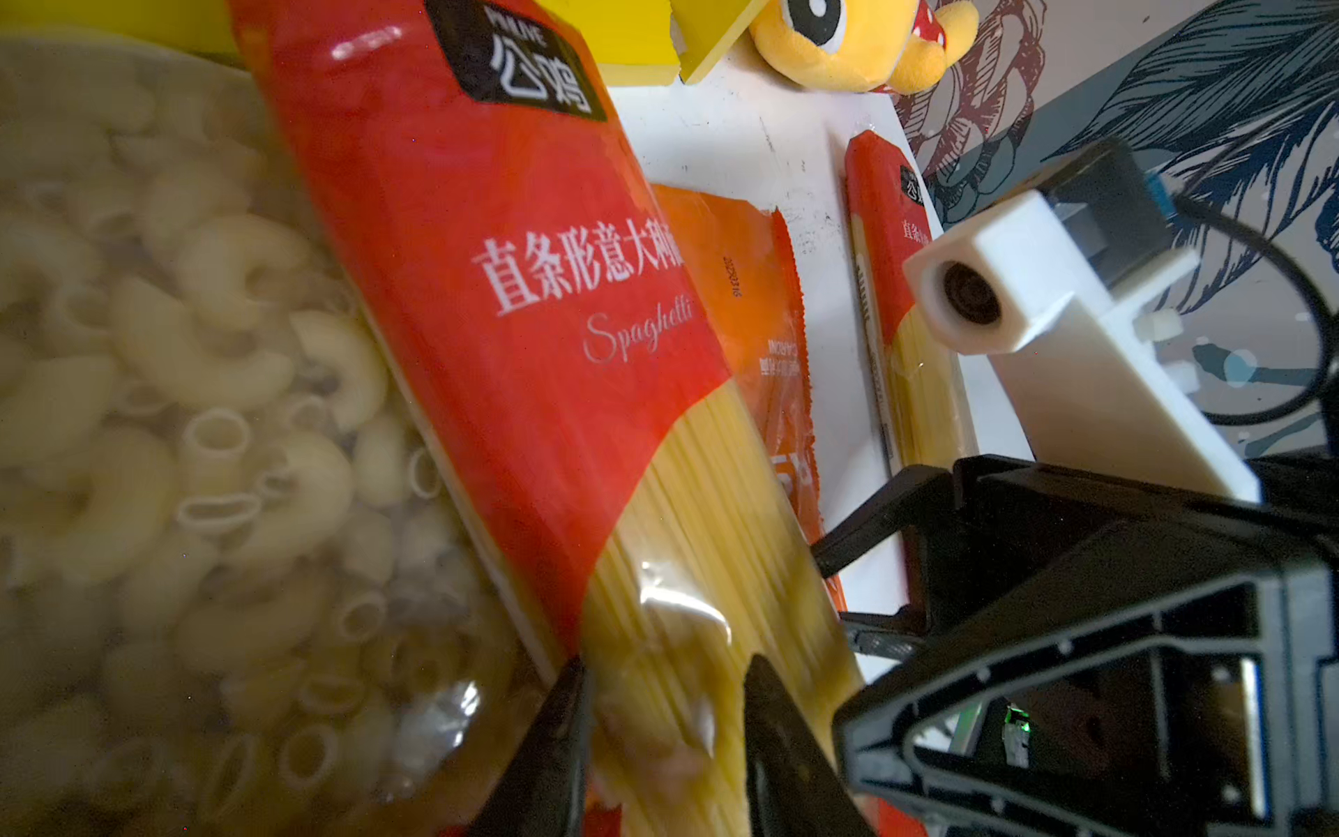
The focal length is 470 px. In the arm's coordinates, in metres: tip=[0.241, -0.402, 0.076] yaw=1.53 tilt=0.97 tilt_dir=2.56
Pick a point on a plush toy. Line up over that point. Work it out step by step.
Plush toy: pixel (844, 44)
Going straight down, the gripper lands at: (662, 680)
Error right in the picture ≈ 0.122 m
Error up in the picture ≈ 0.267 m
Picture right, in the arm's axes = (cos(yaw), sin(yaw)) = (cos(1.53), sin(1.53)) = (0.041, 0.999)
Picture up, in the arm's axes = (-sin(yaw), cos(yaw)) = (-0.999, 0.041)
Move = error right × picture right + error up × picture up = 0.122 × (0.041, 0.999) + 0.267 × (-0.999, 0.041) = (-0.262, 0.133) m
Goal = tip + move = (0.241, -0.402) + (-0.262, 0.133) = (-0.021, -0.269) m
Length of the move = √((-0.262)² + 0.133²) = 0.294 m
Lined up to begin with (within 0.02 m)? 0.294 ≥ 0.02, so no
